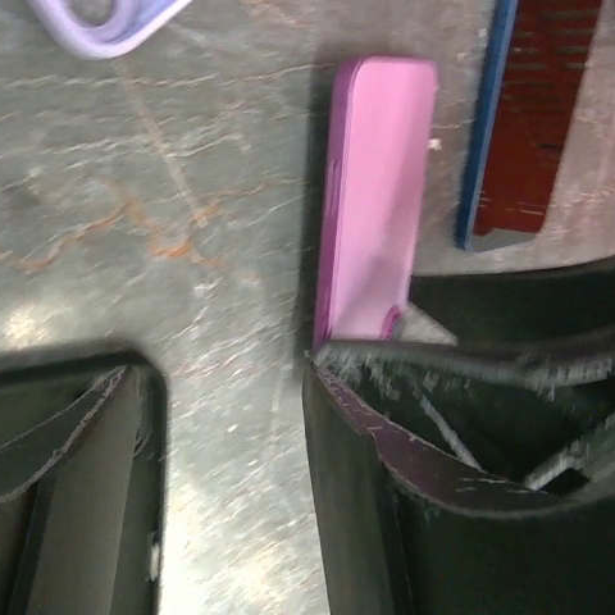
[INFO] the purple phone left-right relation to gripper: right
[INFO] the purple phone offset from the jaw tips along pointing direction (millimetres): 113
